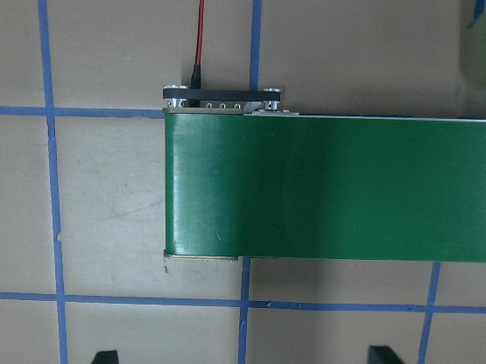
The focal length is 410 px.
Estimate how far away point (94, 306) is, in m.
0.534
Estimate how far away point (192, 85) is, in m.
0.463
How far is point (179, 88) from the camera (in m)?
0.402
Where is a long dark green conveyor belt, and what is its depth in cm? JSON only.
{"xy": [302, 187], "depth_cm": 42.1}
